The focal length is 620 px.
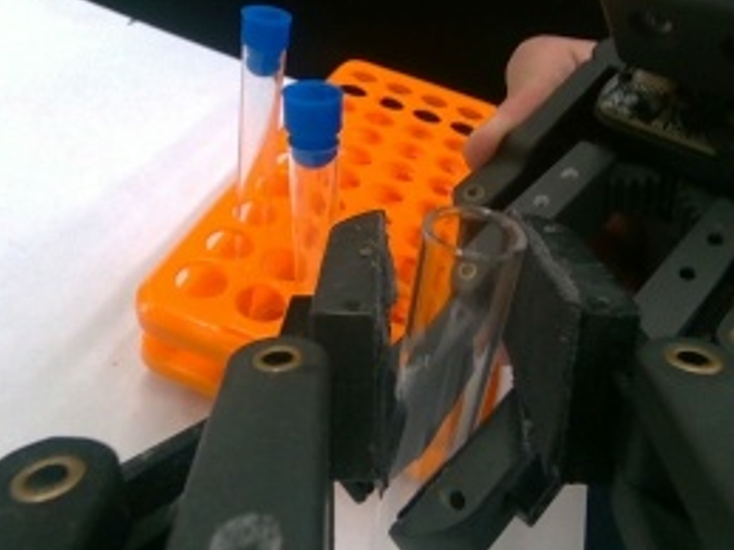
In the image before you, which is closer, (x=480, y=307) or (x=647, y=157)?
(x=480, y=307)

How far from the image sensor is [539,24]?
92.7 cm

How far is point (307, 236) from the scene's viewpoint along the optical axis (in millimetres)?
186

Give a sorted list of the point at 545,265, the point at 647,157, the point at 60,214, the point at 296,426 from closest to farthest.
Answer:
1. the point at 296,426
2. the point at 545,265
3. the point at 647,157
4. the point at 60,214

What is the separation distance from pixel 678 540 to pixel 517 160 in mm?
90

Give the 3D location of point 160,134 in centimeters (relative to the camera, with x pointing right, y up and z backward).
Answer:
(-12.0, 8.2, -35.7)

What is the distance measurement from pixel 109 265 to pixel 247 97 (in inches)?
4.33

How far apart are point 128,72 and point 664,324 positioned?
0.39 m

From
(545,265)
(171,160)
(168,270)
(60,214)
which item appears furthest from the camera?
(171,160)

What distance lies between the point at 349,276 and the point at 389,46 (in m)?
1.03

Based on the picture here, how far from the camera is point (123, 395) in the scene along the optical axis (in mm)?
229

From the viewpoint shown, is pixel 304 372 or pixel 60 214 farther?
pixel 60 214

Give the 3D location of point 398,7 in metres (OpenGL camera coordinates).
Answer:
(0.052, 0.442, -0.995)

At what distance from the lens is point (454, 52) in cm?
100.1

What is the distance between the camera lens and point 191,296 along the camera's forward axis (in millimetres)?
212

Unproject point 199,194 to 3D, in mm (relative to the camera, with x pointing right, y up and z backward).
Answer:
(-88, 43, -326)

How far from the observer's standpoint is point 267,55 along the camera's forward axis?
0.666 feet

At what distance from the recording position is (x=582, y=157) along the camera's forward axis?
0.445ft

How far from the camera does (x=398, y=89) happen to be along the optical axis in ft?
1.19

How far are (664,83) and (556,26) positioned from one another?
889 millimetres

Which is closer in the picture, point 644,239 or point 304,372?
point 304,372

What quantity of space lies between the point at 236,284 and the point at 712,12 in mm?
162

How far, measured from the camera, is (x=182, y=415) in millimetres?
228
